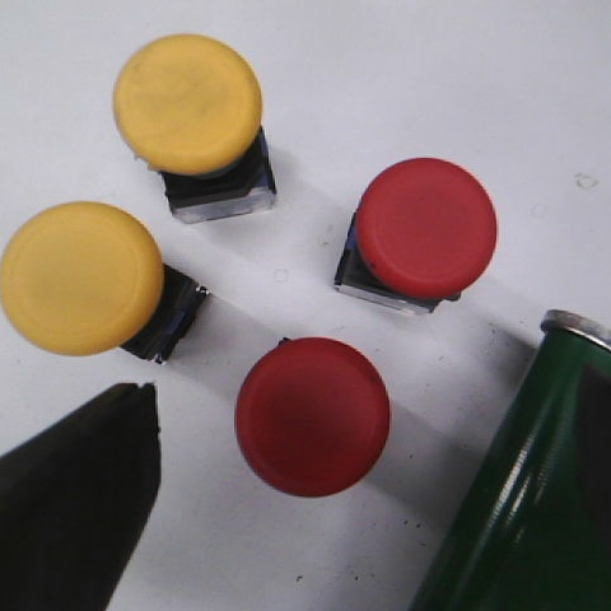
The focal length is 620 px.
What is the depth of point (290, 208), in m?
0.237
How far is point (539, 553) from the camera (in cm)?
15.9
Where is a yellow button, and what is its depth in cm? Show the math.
Position in the image: (80, 276)
Opposite edges: (80, 203), (80, 354)
Apparent size = 354 - 203 = 151 px
Physical size: about 3.7 cm
Depth = focal length * physical size / apparent size = 620 * 3.7 / 151 = 15.2 cm
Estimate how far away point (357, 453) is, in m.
0.153
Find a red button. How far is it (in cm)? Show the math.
Position in the image: (312, 407)
Opposite edges: (312, 337), (312, 495)
Apparent size = 495 - 337 = 158 px
Physical size: about 3.8 cm
Depth = focal length * physical size / apparent size = 620 * 3.8 / 158 = 14.9 cm
